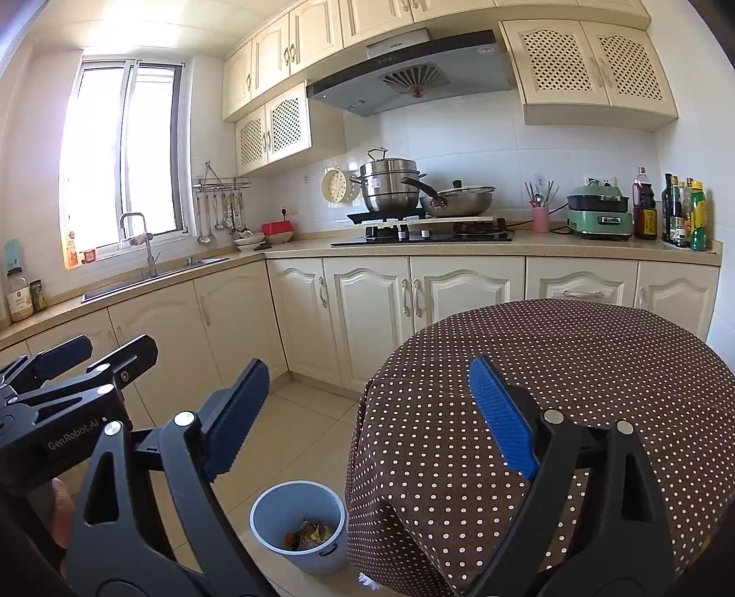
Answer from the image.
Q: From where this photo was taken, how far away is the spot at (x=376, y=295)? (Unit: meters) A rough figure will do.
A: 1.12 meters
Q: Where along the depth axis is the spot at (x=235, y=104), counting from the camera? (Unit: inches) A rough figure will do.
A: 59 inches
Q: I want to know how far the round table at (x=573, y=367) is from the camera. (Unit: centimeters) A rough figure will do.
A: 28 centimeters
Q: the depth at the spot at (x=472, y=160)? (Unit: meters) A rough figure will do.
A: 1.27 meters
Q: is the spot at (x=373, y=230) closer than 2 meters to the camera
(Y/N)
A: Y
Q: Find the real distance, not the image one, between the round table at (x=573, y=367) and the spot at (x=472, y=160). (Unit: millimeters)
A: 1258 millimeters
